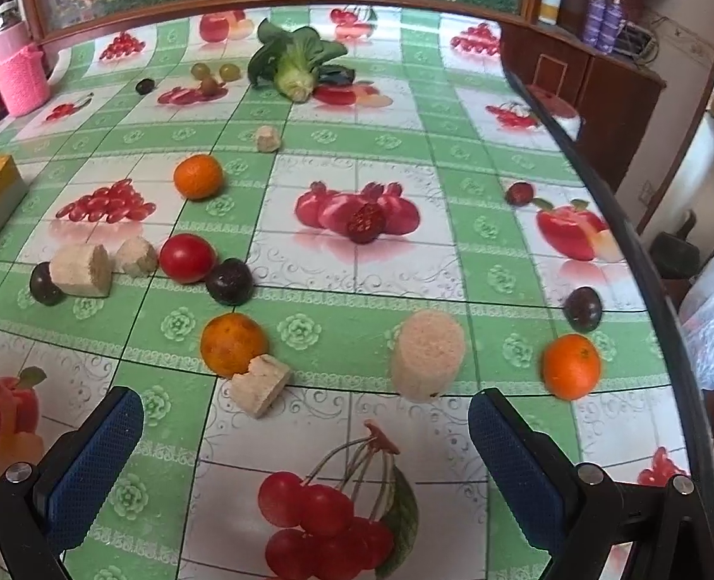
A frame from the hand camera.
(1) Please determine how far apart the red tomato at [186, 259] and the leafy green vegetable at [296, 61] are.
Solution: Somewhere around 0.281 m.
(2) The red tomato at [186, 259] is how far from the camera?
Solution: Roughly 0.203 m.
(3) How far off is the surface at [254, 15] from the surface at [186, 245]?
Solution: About 0.468 m.
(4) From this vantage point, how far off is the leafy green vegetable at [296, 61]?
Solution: Maybe 0.363 m.
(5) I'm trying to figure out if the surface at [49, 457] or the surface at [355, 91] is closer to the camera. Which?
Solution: That would be the surface at [49, 457].
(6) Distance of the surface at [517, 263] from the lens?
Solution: The camera is 0.254 m from the surface at [517, 263].
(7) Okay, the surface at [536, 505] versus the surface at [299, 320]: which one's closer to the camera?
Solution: The surface at [536, 505] is in front.
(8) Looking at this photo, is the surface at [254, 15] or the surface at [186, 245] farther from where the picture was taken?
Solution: Farther: the surface at [254, 15]
